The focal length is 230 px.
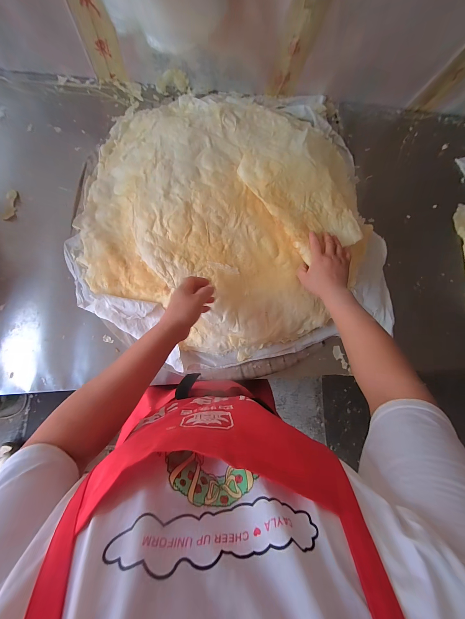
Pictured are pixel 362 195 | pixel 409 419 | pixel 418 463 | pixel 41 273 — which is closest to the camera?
pixel 418 463

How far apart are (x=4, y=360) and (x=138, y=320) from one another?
0.33 m

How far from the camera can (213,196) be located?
21.25 inches

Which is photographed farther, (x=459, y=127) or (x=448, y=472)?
(x=459, y=127)

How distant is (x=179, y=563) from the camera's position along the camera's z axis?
0.493 ft

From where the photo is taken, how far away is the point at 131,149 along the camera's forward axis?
56.2 centimetres

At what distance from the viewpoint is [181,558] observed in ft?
0.50

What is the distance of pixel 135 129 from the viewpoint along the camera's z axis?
57.7 cm

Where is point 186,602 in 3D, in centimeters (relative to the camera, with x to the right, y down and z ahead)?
(-2.7, 17.2, 13.6)

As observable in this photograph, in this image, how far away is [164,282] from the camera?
1.760ft

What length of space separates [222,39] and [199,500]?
844 mm

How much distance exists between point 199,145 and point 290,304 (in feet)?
1.43

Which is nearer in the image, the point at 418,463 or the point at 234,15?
the point at 418,463

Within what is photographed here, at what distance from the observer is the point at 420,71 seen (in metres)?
0.62

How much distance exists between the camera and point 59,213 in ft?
2.01

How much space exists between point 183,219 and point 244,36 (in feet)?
1.43

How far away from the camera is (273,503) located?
0.593ft

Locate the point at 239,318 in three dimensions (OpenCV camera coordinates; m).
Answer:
(0.017, 0.021, 0.553)

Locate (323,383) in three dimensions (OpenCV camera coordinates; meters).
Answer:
(0.595, 0.482, 1.515)

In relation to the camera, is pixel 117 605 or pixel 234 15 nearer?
pixel 117 605

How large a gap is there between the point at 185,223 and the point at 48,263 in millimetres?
391

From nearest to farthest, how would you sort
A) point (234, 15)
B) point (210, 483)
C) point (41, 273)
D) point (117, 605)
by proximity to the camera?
point (117, 605) < point (210, 483) < point (234, 15) < point (41, 273)

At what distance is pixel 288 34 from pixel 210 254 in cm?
52.2
